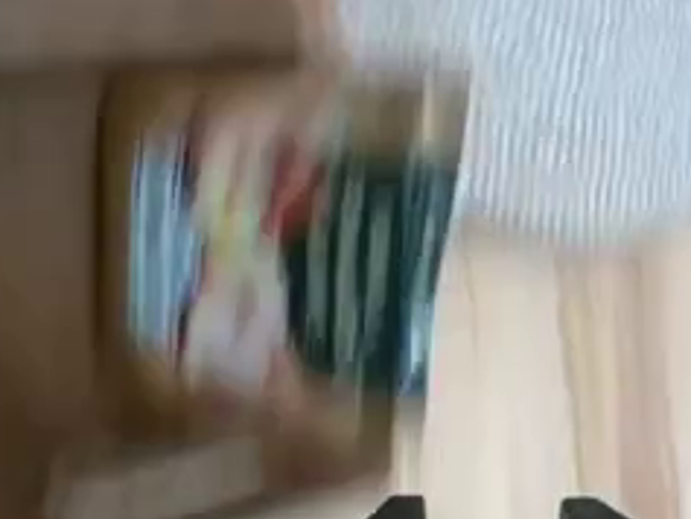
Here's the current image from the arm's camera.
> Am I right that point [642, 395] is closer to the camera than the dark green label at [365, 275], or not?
nope
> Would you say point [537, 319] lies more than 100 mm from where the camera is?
yep
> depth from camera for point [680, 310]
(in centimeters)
28.8 cm
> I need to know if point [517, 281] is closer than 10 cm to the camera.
nope
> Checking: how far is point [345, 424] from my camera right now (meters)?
0.161 m
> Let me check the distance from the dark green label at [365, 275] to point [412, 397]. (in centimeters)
2.3 cm
